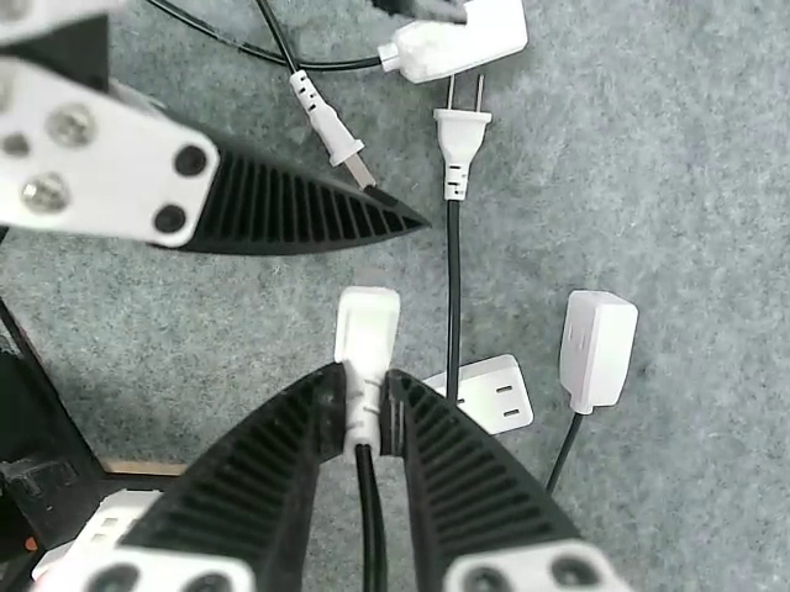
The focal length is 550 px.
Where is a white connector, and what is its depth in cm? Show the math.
Position in the image: (368, 313)
Edges: (352, 458), (371, 288)
Size in the image = sqrt((371 - 352)^2 + (458 - 288)^2) = 171 px
Actual size: about 4.2 cm
Distance = focal length * actual size / size in the image = 550 * 4.2 / 171 = 13.5 cm
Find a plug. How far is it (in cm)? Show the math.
Position in the image: (599, 332)
Edges: (585, 413), (605, 293)
Size in the image = sqrt((605 - 585)^2 + (413 - 293)^2) = 122 px
Actual size: about 5.7 cm
Distance = focal length * actual size / size in the image = 550 * 5.7 / 122 = 25.7 cm
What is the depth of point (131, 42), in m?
0.220
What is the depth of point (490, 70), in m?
0.243
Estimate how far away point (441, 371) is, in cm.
26.6
